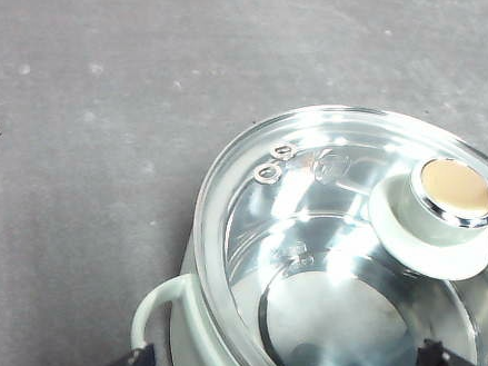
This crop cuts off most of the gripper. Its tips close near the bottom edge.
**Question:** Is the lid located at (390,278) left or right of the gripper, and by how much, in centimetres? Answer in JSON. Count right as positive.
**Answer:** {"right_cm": 8.1}

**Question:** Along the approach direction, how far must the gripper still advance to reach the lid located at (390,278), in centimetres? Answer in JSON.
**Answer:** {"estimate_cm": 25.1}

